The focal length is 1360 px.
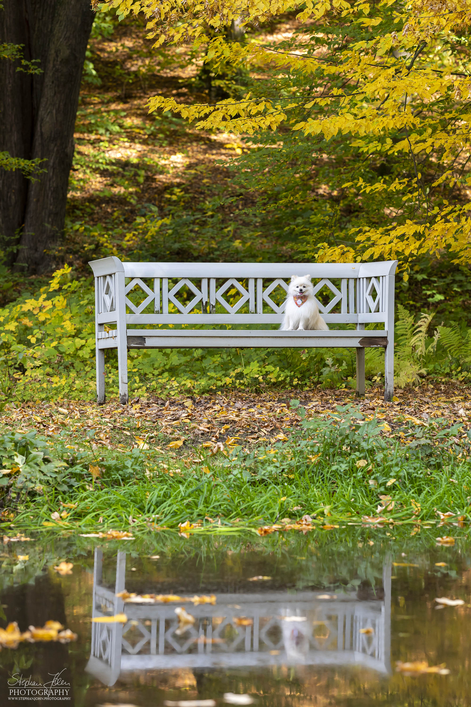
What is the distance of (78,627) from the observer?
154 inches

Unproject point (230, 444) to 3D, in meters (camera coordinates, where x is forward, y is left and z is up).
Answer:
(8.80, 0.03, -0.59)

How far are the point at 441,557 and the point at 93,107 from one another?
30822mm

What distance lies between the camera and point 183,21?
1399 cm

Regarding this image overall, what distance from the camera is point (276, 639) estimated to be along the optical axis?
3.81 metres

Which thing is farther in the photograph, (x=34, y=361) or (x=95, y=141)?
(x=95, y=141)

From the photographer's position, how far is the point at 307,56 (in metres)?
14.0

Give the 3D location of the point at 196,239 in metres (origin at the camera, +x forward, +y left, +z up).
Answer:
(25.37, 0.73, 2.14)

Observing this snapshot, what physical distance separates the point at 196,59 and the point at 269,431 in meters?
30.2

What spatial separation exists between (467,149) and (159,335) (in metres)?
6.90

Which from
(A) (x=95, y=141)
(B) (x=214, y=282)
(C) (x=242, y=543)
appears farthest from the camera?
(A) (x=95, y=141)

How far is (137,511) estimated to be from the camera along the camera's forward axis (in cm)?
665

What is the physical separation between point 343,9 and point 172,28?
6.25 feet

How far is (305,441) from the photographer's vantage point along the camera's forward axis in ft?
26.2

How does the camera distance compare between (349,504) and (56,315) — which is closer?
(349,504)

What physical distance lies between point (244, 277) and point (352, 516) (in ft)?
23.9

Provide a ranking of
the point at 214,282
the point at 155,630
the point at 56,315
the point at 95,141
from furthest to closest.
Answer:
the point at 95,141 > the point at 56,315 > the point at 214,282 > the point at 155,630

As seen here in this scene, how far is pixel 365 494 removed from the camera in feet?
23.5

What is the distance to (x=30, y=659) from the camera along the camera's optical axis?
3.44 meters

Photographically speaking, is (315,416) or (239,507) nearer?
(239,507)

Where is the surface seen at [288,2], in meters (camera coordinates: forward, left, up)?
(11.35, -0.44, 2.94)

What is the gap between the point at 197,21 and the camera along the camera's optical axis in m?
12.3

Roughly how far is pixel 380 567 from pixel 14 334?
1225 cm
